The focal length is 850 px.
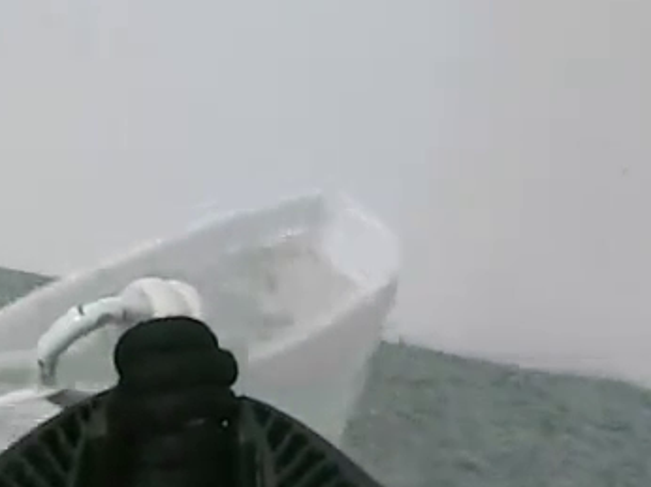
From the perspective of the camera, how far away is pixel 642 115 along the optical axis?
0.463 m

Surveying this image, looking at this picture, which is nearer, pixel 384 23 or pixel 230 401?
pixel 230 401

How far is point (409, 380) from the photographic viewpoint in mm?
460

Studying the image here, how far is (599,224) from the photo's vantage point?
1.629ft

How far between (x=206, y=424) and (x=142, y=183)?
1.333 ft

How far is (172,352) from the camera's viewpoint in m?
0.126

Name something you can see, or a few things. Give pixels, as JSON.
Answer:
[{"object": "pouch", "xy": [266, 284]}]

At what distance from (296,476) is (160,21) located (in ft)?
1.301

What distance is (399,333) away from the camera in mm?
543

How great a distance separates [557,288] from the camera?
51.6 cm

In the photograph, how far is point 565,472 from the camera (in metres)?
0.403

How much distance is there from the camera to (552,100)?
46.3 cm

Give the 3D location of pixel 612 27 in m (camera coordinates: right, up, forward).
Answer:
(0.142, 0.108, 0.442)

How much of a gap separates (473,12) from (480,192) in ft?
0.338

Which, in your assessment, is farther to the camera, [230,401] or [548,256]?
[548,256]

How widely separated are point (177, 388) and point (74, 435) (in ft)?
0.053

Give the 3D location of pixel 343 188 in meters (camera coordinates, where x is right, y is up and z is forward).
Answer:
(0.010, 0.032, 0.500)
